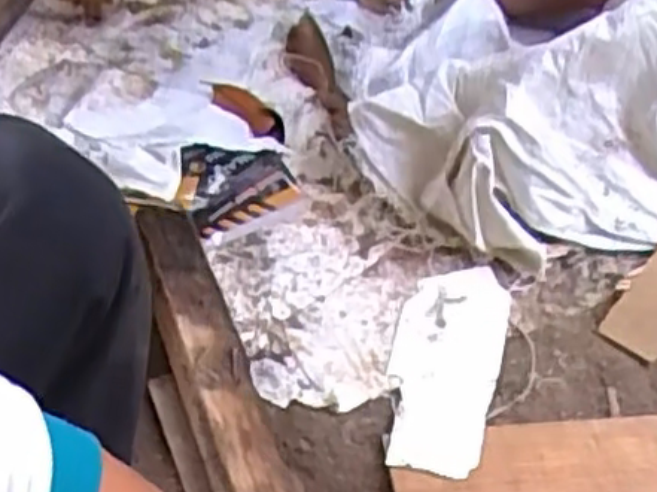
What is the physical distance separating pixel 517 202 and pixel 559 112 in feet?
0.330

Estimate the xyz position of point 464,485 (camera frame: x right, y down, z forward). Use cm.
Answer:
(11.4, 20.2, 81.6)

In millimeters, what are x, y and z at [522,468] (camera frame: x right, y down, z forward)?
(165, 190, 827)

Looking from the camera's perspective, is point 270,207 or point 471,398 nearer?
point 471,398

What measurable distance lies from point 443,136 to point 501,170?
0.068m

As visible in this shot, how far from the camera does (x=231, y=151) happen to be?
1.072m

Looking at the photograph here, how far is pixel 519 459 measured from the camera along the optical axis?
83.2 cm

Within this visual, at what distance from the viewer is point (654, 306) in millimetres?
956

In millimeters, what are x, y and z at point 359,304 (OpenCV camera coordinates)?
(30, 59, 958)

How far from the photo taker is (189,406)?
2.662 feet

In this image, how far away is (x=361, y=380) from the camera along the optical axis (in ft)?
2.948

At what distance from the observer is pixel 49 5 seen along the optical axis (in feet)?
4.077

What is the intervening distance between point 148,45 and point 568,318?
0.609m

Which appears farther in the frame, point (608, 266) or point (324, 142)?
point (324, 142)

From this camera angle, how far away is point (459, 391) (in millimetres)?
884

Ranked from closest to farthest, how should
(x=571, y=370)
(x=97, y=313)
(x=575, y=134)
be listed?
1. (x=97, y=313)
2. (x=571, y=370)
3. (x=575, y=134)

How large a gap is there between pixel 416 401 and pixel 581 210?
0.272 m

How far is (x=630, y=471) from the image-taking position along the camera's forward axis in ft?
2.697

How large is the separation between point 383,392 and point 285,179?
290mm

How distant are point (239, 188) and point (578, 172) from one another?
0.356 m

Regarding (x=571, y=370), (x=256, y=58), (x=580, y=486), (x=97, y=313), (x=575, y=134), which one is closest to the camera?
(x=97, y=313)

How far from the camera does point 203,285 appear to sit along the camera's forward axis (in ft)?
3.000

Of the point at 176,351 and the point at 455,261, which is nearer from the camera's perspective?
the point at 176,351
